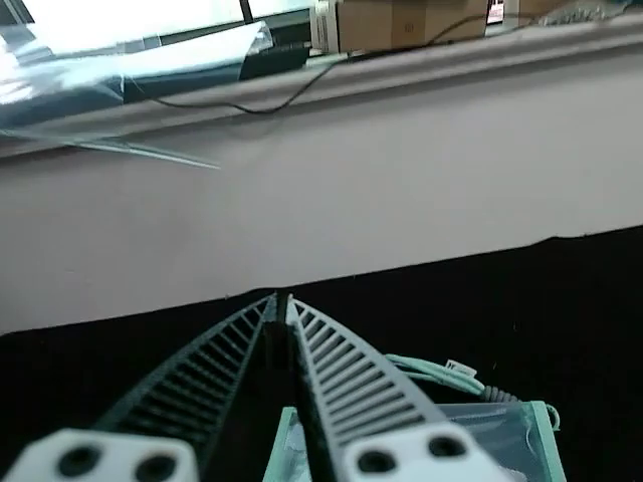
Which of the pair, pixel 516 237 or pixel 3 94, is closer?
pixel 3 94

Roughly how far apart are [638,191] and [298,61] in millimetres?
511

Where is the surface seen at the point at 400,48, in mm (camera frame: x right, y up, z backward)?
(92, 231, -531)

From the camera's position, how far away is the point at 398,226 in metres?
0.64

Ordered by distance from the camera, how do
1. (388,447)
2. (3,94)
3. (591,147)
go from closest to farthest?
(388,447), (3,94), (591,147)

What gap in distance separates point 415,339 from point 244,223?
273 millimetres

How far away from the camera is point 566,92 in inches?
23.27

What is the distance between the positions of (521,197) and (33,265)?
0.67 metres

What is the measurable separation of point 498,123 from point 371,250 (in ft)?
0.79

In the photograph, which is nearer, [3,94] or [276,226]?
[3,94]

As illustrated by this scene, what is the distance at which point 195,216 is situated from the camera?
0.60 m

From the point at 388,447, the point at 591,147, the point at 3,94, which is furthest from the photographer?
the point at 591,147

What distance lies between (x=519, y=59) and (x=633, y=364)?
362 millimetres

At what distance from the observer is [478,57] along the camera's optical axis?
54.1 cm

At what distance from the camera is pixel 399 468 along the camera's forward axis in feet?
0.24

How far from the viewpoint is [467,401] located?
407 mm

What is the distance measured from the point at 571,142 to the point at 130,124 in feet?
1.82

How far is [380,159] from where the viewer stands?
601 millimetres

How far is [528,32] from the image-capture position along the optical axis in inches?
20.93

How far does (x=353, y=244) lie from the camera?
0.65 metres

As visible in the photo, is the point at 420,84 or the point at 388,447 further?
the point at 420,84

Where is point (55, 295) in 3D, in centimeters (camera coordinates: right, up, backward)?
(-36.4, -6.7, -62.5)

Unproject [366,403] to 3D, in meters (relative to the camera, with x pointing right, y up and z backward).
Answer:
(0.009, -0.031, -0.091)
